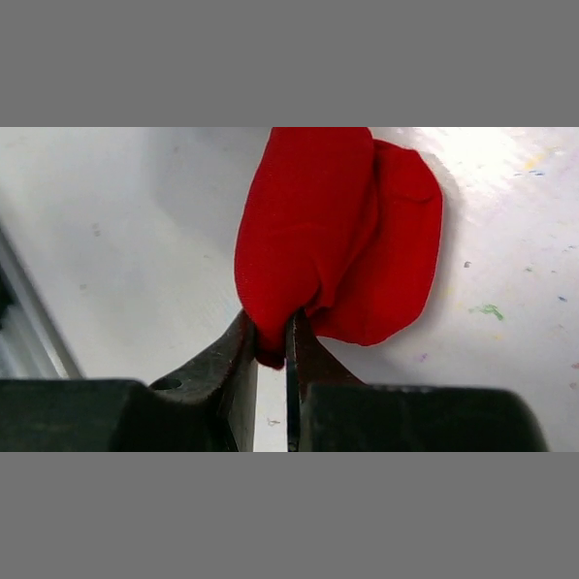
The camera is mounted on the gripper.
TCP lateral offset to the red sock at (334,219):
Right: 2.0 centimetres.
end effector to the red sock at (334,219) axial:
0.6 centimetres.
